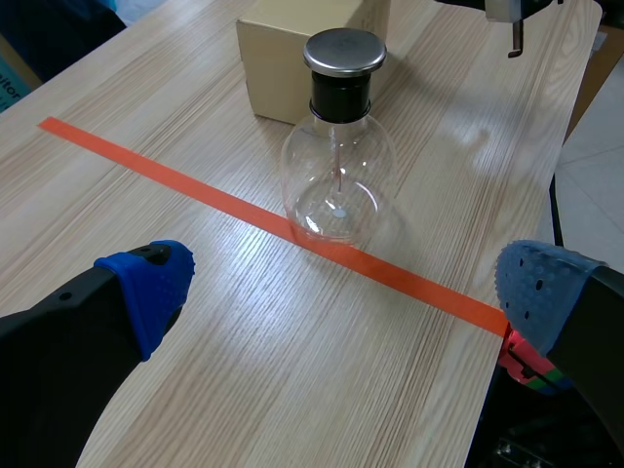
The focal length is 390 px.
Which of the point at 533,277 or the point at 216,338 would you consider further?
the point at 216,338

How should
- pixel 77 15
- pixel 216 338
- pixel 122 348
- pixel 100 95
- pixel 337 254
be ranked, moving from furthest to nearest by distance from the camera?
pixel 77 15 → pixel 100 95 → pixel 337 254 → pixel 216 338 → pixel 122 348

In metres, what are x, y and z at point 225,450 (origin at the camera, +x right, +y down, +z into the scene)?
(-0.058, 0.135, 0.246)

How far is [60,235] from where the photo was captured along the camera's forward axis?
345 millimetres

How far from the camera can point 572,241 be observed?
49.08 inches

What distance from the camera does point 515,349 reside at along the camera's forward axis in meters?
0.28

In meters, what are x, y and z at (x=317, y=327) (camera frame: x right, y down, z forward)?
(0.002, 0.064, 0.287)

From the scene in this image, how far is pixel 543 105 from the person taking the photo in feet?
1.34

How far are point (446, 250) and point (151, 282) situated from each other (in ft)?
0.88

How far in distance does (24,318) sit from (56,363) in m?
0.01

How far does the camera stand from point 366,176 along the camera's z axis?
0.916 ft

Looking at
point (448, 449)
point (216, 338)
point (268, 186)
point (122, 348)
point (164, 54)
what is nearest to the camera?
point (122, 348)

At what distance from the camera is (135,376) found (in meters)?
0.27

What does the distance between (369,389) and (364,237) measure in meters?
0.12

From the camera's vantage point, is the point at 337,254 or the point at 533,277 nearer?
the point at 533,277

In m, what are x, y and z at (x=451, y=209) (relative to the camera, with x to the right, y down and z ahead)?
(0.121, -0.029, 0.339)

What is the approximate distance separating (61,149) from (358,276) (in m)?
0.35

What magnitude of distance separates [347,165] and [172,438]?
22.0cm

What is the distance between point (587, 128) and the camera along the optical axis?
1521 millimetres

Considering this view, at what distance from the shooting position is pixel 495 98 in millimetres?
416

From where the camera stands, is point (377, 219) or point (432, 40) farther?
point (432, 40)

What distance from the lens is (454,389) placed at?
258mm

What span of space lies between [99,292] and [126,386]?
23.2 cm
